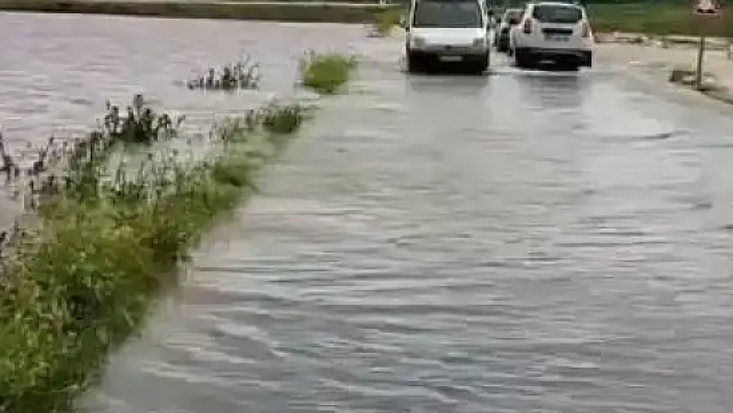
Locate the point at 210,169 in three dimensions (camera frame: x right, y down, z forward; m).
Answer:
(-1.66, -0.40, 16.60)

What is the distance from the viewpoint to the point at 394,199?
1538 centimetres

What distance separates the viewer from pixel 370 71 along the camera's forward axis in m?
39.0

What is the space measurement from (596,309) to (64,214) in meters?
4.72

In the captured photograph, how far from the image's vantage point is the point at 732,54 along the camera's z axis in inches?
2174

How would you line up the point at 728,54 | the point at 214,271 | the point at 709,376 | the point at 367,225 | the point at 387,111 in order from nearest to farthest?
1. the point at 709,376
2. the point at 214,271
3. the point at 367,225
4. the point at 387,111
5. the point at 728,54

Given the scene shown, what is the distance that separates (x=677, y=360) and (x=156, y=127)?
15.1 metres

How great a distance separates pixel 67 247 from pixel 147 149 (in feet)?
37.2

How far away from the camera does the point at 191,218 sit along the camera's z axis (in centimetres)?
1309

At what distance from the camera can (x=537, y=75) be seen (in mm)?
36774

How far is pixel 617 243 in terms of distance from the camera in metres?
13.0

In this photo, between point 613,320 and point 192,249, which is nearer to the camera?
point 613,320

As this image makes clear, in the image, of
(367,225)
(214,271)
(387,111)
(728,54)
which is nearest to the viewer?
(214,271)

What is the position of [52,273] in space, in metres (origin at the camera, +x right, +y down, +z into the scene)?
(-1.90, 0.41, 9.48)

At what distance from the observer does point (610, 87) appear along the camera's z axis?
1314 inches

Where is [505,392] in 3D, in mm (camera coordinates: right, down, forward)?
(728, 973, 8110)

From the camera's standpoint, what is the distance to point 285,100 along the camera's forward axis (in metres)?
30.9

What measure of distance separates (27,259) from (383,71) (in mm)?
28821

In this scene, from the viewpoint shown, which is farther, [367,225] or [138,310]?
[367,225]

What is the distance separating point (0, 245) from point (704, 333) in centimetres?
610

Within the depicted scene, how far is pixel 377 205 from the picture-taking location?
1498cm

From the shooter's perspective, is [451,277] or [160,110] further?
[160,110]

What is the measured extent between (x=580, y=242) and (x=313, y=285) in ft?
9.95
